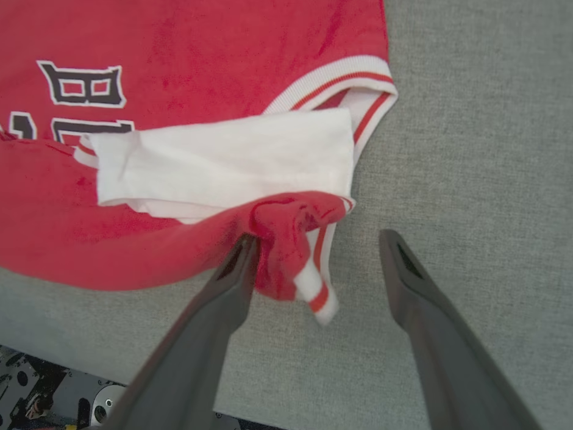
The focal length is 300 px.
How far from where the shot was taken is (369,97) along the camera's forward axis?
14.4cm

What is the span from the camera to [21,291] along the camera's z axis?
20.8cm

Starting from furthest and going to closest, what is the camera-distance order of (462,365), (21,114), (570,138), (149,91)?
1. (21,114)
2. (149,91)
3. (570,138)
4. (462,365)

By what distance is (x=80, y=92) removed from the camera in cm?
18.1

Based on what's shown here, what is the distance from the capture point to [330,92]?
0.139 meters

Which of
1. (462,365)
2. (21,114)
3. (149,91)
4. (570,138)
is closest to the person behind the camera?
(462,365)

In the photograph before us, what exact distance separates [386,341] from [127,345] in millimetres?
157

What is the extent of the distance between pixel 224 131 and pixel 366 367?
5.54 inches

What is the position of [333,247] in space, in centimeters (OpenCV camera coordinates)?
(2.4, 1.7, 15.3)

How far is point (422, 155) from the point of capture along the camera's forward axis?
0.142 meters

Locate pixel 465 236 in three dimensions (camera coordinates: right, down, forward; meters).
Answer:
(0.087, 0.010, 0.139)

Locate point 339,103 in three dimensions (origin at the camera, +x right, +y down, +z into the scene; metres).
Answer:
(0.026, -0.055, 0.146)

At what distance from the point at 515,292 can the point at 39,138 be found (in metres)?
0.280

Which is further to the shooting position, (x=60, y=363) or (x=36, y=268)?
(x=60, y=363)

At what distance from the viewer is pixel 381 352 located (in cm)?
15.3

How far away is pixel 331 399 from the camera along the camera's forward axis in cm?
16.3

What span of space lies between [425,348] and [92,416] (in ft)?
0.781

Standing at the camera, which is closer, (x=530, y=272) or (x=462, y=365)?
(x=462, y=365)

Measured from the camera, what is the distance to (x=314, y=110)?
134mm

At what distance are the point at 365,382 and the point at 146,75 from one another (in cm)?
20.7

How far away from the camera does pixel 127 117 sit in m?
0.175

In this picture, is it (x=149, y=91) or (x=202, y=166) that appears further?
(x=149, y=91)

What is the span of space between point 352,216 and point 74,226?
0.525 ft
